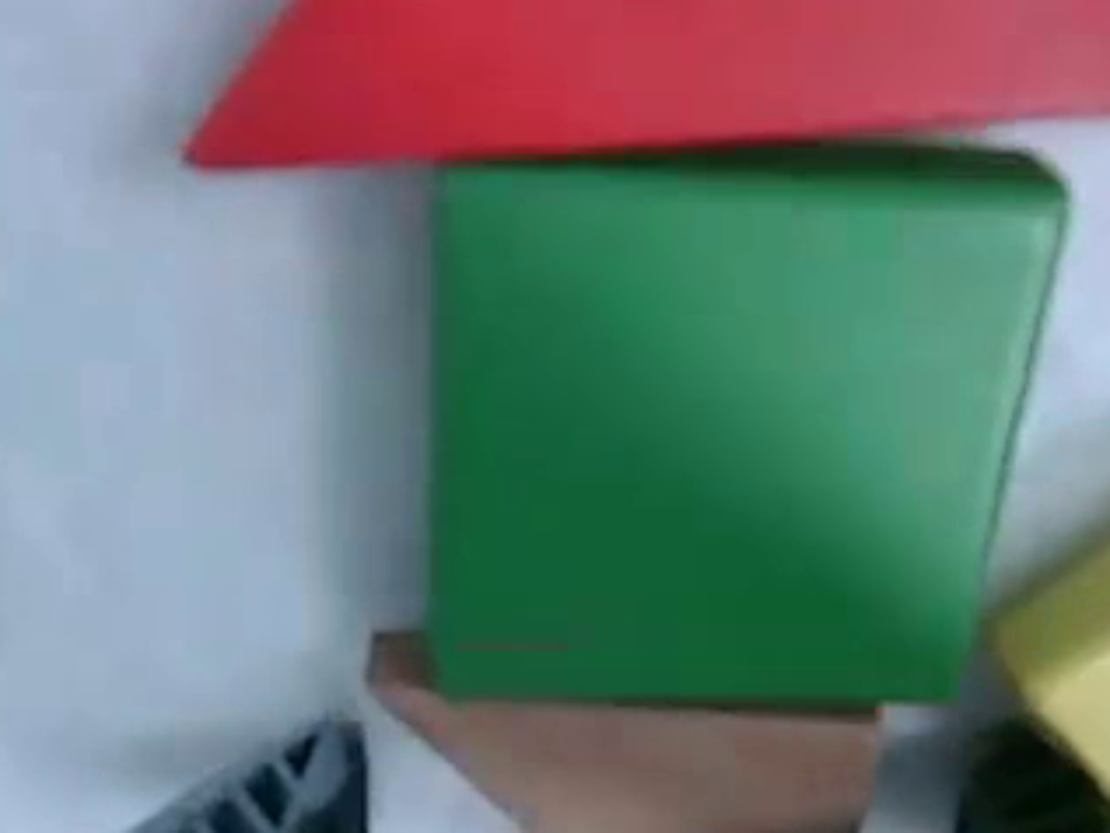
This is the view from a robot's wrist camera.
* **sensor-to-green square @ (730, 376) distance:** 9.8 centimeters
* **the green square @ (730, 376) width estimate:** 3.6 centimeters
* **camera-to-small brown triangle @ (709, 824) distance:** 11.7 centimeters
